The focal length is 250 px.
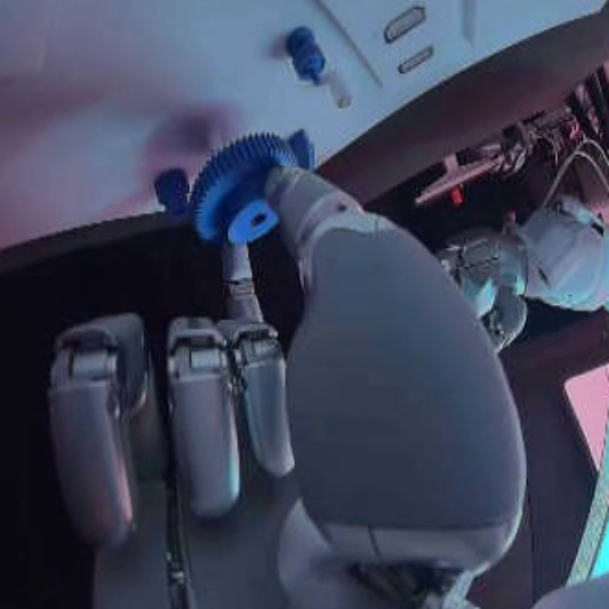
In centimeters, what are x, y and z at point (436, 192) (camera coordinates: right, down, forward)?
(79.2, -53.2, 129.8)

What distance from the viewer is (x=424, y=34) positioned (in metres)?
0.092

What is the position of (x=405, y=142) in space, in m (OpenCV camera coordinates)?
(0.132, -0.168, 0.280)

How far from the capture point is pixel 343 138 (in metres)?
0.208

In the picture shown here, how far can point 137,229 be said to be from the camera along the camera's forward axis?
0.164 m

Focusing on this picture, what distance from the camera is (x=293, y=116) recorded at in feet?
0.473

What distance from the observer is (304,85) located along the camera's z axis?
0.119 metres

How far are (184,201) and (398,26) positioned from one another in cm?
14.5

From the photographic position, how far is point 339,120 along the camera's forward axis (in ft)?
0.567

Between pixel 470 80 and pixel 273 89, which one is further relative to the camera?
pixel 470 80

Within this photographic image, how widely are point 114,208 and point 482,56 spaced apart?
0.937 ft

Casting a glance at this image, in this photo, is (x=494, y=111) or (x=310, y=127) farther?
(x=494, y=111)

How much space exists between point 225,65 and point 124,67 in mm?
42

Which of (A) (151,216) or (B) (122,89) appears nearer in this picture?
(B) (122,89)

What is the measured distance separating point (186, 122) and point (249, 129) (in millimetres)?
44

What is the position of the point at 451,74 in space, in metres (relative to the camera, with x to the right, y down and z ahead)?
(0.119, -0.147, 0.145)

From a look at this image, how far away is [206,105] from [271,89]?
0.035m

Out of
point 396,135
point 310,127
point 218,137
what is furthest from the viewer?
point 396,135

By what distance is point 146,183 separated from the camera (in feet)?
0.419

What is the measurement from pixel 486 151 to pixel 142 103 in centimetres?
151.7

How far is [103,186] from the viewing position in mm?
105

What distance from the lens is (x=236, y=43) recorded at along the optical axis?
7.5cm

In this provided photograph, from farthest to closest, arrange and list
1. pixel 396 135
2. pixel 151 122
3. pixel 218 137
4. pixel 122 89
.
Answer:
1. pixel 396 135
2. pixel 218 137
3. pixel 151 122
4. pixel 122 89
